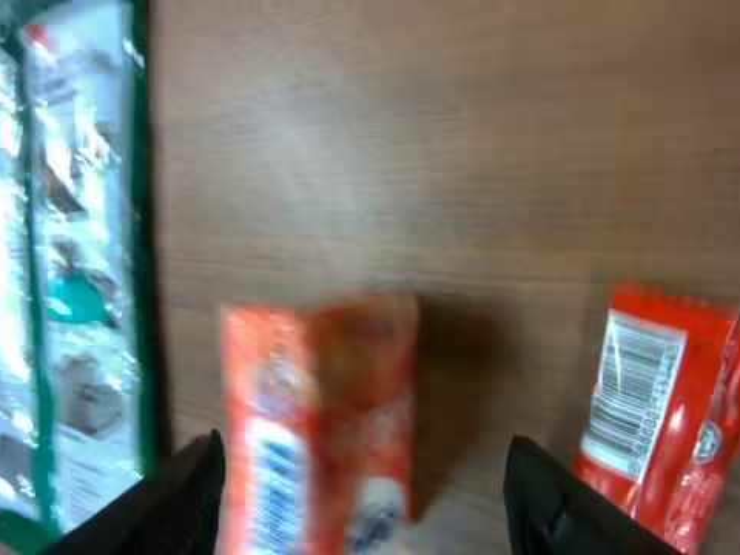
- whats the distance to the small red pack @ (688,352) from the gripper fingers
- 7.2 centimeters
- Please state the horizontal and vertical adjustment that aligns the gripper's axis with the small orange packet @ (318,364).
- 0.9 centimeters to the left, then 1.2 centimeters up
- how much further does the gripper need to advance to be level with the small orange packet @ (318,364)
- 1.4 centimeters
